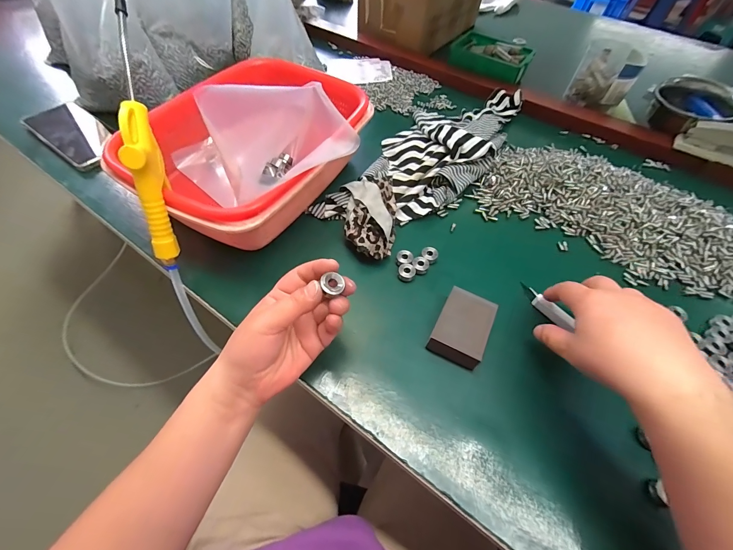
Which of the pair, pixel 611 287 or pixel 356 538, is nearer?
pixel 611 287

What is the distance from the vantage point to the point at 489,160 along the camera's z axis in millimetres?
461

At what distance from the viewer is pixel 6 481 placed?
1176 millimetres

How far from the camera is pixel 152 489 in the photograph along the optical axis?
0.236 meters

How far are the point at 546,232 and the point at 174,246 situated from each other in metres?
0.443

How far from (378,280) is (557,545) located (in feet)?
0.892

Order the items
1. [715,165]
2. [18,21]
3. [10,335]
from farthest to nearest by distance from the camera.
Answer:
1. [10,335]
2. [18,21]
3. [715,165]

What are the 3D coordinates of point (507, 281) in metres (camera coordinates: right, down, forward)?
(0.164, 0.007, 0.377)

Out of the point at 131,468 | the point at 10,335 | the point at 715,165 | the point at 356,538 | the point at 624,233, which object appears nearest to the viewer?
the point at 131,468

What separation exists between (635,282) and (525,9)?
91.9cm

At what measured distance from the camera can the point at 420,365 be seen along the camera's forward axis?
31.8 centimetres

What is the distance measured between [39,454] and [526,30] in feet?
7.381

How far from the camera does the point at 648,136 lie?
547mm

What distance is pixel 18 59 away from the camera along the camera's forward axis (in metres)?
0.851

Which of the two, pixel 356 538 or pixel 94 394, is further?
pixel 94 394

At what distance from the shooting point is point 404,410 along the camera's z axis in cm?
29.2

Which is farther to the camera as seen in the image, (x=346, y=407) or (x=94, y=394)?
(x=94, y=394)

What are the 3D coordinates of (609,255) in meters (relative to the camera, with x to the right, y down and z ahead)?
(0.306, -0.024, 0.406)

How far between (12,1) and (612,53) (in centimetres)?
136.0

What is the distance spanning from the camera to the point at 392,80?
24.05 inches

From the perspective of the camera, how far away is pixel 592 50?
57.8 centimetres

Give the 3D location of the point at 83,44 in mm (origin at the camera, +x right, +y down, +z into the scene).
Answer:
(-372, -303, 423)

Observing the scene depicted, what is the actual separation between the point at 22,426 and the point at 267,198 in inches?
64.77
